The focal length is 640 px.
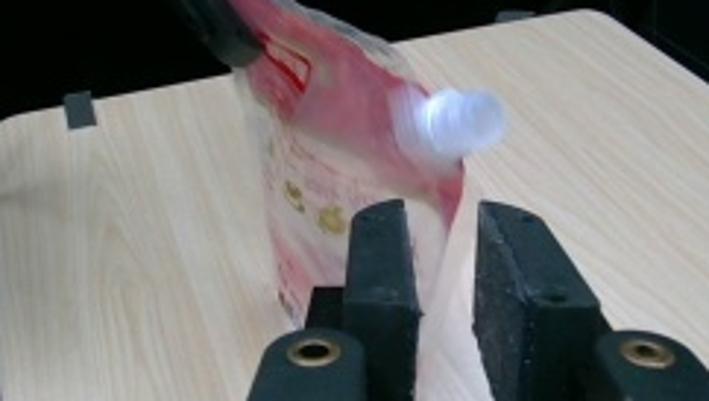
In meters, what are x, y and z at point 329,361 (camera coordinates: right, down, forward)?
(-0.003, 0.018, 0.070)

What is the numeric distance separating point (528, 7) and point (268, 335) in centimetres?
153.2

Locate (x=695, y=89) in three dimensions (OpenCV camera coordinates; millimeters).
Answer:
(312, -102, 566)

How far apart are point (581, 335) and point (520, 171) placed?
16.27 inches

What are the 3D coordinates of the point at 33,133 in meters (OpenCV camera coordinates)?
(-0.243, -0.051, 0.495)

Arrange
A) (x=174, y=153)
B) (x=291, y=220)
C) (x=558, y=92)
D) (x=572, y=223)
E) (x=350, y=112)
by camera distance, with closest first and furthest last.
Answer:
(x=350, y=112) → (x=291, y=220) → (x=572, y=223) → (x=174, y=153) → (x=558, y=92)

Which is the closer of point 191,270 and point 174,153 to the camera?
point 191,270

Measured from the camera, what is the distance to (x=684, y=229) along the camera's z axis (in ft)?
1.420

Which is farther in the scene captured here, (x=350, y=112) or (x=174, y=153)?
(x=174, y=153)

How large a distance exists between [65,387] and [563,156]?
37.3 cm

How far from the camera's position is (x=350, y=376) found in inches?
2.64

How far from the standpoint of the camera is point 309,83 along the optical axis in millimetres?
240

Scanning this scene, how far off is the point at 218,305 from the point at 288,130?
0.160 metres

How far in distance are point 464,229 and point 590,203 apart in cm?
10.0

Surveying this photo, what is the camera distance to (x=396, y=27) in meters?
1.514

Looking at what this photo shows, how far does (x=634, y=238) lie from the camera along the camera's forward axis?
1.396 feet

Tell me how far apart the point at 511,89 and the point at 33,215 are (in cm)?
38.7

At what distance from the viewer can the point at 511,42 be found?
617 millimetres

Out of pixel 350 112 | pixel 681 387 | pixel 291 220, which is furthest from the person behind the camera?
pixel 291 220

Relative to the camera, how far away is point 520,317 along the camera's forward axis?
3.06 inches

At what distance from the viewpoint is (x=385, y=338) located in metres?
0.077

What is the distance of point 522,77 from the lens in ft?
1.872

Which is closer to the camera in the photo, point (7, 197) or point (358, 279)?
point (358, 279)
